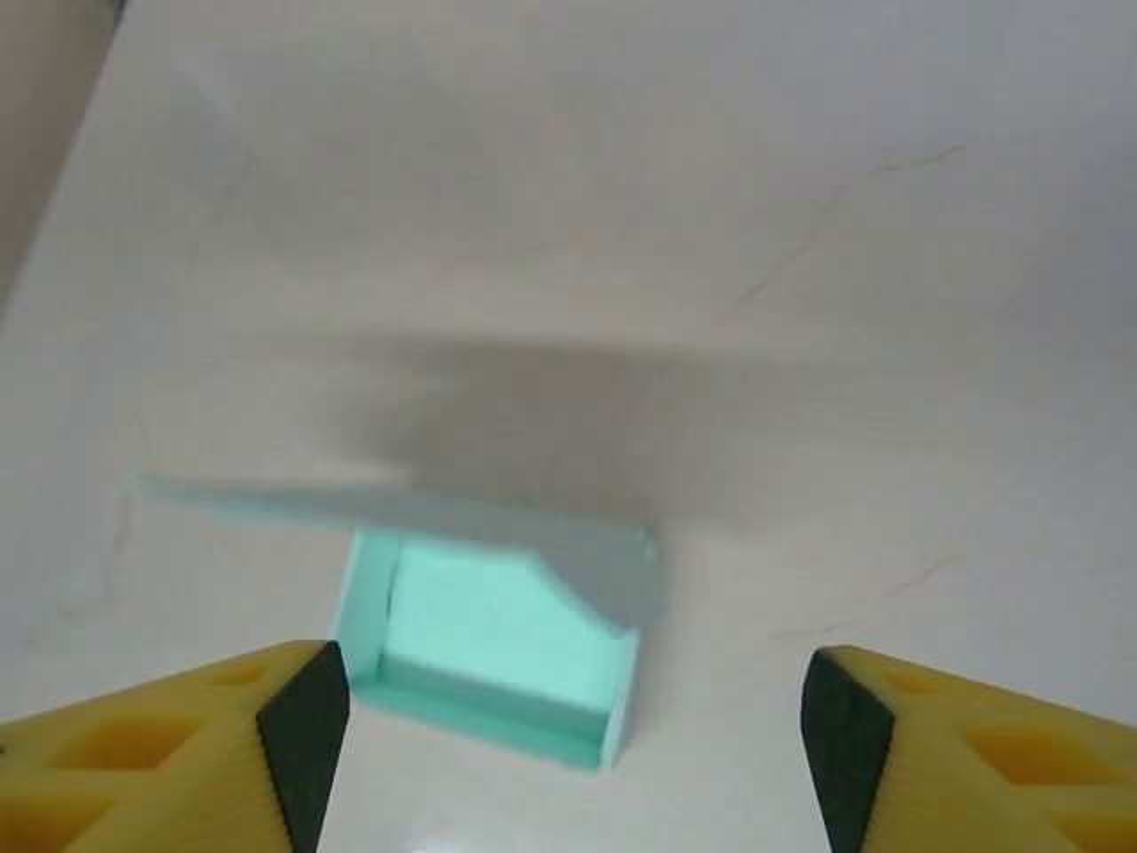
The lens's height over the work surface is 35.9 cm.
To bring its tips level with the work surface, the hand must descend 26.3 cm.
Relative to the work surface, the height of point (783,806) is 0.0 cm.
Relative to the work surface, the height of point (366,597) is 2.0 cm.
